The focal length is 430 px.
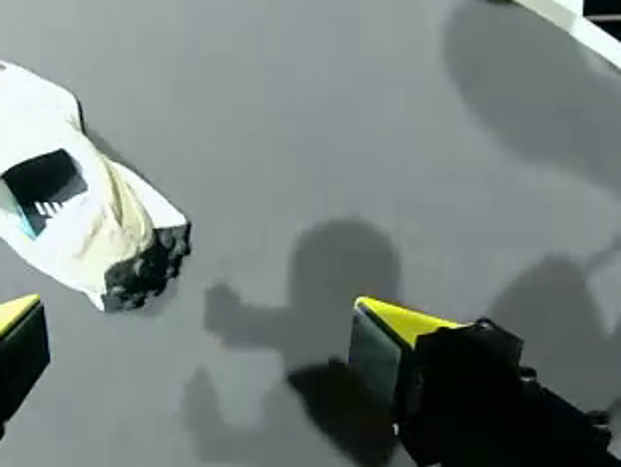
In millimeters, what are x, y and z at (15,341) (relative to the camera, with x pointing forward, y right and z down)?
(72, -60, 26)

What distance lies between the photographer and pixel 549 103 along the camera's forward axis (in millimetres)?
316

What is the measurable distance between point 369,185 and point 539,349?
186 millimetres

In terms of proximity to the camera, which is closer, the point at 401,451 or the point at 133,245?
the point at 133,245

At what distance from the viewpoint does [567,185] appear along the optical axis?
304 mm

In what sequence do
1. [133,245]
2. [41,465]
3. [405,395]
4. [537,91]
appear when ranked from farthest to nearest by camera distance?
1. [537,91]
2. [41,465]
3. [133,245]
4. [405,395]

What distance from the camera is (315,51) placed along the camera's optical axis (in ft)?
1.064

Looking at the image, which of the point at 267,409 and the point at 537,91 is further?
the point at 537,91

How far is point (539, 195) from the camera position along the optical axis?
0.302m

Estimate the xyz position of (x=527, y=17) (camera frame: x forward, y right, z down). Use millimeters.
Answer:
(334, 223, -190)

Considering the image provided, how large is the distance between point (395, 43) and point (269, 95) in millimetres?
118

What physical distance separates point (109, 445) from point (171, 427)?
0.179 feet

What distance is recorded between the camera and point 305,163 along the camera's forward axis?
307 mm

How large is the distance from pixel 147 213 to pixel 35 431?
216mm

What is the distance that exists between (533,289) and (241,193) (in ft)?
0.769

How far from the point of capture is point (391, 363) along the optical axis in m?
0.096

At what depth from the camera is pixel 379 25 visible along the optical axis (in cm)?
33.0

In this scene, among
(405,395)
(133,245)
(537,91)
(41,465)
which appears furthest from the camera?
(537,91)

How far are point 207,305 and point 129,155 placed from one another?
0.134 m

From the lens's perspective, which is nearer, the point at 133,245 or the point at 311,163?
the point at 133,245

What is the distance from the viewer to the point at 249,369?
282 mm

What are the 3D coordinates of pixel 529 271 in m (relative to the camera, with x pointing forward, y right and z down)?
(0.292, 0.168, 0.035)

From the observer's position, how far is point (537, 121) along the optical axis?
313 mm
